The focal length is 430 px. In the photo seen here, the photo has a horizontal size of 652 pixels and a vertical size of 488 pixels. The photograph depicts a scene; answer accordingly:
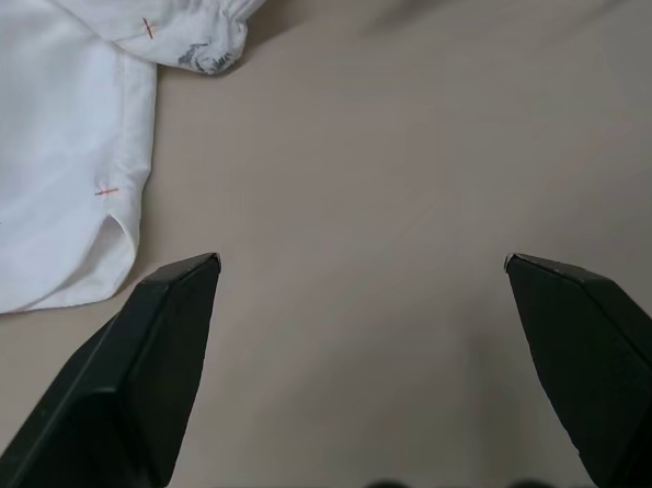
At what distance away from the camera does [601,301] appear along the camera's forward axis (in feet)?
0.237

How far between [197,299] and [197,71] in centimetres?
15.7

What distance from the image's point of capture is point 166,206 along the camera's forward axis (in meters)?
0.183

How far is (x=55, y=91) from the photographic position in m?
0.208

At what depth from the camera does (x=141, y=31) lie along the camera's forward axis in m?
0.205

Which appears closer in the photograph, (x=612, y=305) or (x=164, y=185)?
(x=612, y=305)

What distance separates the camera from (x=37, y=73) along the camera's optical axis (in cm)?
21.1

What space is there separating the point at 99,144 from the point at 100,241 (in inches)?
1.94

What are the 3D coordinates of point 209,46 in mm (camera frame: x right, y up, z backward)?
(-54, 92, -199)

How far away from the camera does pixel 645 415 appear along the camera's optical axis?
6.1cm

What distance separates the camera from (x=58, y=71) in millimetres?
211

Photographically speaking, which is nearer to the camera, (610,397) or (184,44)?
(610,397)

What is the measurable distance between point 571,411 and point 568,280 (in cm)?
2.4

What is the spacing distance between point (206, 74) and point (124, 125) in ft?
0.158

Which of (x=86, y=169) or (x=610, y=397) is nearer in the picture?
(x=610, y=397)

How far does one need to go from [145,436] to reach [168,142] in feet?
0.533

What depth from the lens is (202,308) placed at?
8.6cm

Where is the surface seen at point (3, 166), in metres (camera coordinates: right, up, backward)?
(-0.148, 0.036, -0.195)

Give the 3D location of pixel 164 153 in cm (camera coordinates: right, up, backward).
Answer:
(-7.3, 4.1, -19.6)

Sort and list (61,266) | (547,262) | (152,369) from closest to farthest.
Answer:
(152,369), (547,262), (61,266)

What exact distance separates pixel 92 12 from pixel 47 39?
1.18 inches

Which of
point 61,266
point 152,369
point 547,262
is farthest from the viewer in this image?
point 61,266

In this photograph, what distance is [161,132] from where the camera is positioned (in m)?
0.201
